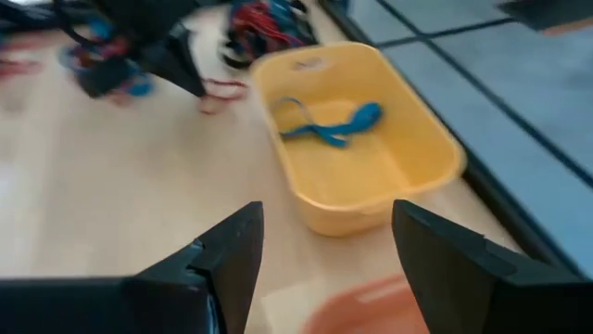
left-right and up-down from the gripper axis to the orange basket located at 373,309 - 0.05 meters right, 0.12 meters down
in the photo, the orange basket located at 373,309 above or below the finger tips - below
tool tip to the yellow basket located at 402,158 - 0.24 meters
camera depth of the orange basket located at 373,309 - 0.22 meters
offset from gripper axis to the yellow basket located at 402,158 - 0.11 meters right, 0.05 meters down
